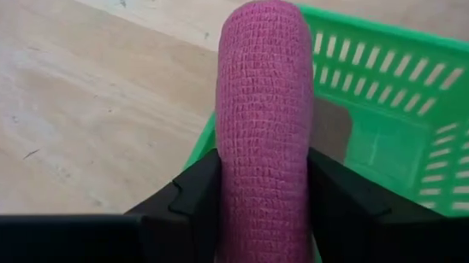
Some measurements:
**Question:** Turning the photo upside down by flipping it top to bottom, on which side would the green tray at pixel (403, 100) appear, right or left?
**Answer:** Right

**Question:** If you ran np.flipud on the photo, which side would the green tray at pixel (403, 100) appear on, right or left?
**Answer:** Right

